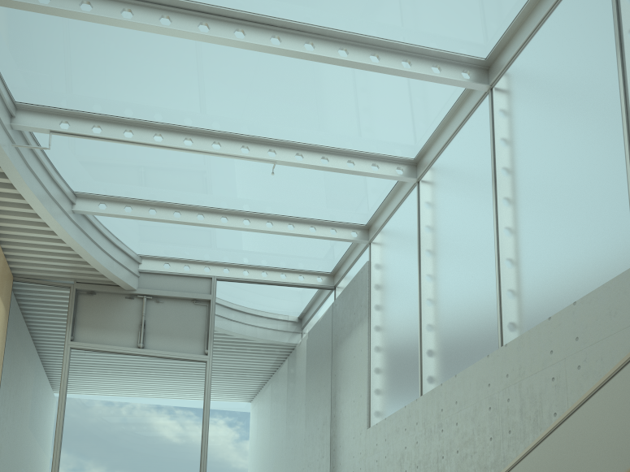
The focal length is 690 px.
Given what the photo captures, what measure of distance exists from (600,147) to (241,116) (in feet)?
12.7

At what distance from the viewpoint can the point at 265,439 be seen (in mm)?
10015

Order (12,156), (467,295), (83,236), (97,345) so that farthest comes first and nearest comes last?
(97,345) → (83,236) → (12,156) → (467,295)

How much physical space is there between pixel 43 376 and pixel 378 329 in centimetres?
471

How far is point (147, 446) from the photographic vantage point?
9.54 metres

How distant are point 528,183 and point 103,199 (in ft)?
17.9

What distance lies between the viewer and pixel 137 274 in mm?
10640

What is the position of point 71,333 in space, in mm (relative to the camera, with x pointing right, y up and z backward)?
(-3472, -1376, -9997)

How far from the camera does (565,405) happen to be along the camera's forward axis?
15.4 ft

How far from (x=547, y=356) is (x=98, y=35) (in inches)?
183

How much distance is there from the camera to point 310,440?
1018 cm

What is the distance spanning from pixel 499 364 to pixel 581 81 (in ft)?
7.21

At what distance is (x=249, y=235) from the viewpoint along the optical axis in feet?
33.5

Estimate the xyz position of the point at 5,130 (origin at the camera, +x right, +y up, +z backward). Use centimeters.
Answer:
(-296, 94, -730)

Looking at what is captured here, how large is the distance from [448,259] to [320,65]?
219cm

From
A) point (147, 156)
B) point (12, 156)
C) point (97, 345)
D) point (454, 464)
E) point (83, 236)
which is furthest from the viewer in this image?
point (97, 345)

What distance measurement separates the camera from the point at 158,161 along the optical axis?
847cm

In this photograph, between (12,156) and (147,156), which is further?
(147,156)

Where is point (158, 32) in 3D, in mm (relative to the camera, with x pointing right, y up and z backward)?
(-1255, 1564, -6310)

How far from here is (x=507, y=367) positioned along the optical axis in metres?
5.59

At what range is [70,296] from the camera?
1024 centimetres

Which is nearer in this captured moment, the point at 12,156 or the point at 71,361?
the point at 12,156
